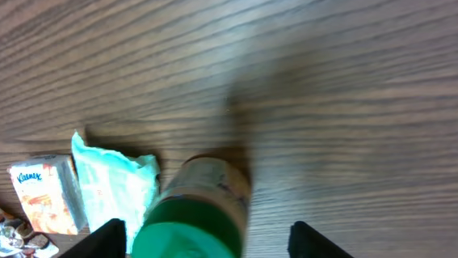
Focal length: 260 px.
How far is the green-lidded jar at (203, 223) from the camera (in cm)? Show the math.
Actual span ~ 6.0 cm
Endpoints: (146, 216), (244, 229)
Apparent span = sqrt((244 - 146)**2 + (229 - 216)**2) = 99 px
Depth = focal length * actual span / apparent span = 260 * 6.0 / 99 = 15.8 cm
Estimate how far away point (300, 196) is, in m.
0.210
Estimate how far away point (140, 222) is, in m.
0.223
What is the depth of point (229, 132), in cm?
20.4
